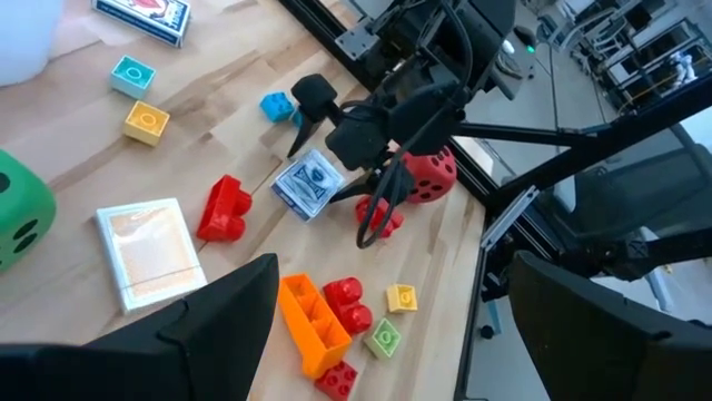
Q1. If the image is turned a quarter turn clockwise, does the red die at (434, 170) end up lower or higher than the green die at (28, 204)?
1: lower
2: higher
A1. 1

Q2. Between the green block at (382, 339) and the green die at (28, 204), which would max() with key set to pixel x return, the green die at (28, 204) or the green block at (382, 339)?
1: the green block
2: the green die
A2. 1

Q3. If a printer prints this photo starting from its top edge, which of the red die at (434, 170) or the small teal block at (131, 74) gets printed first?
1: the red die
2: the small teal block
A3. 2

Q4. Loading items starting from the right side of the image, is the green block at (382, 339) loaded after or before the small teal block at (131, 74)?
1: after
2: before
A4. 2

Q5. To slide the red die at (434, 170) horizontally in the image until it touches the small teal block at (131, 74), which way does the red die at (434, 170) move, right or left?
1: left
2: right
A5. 1

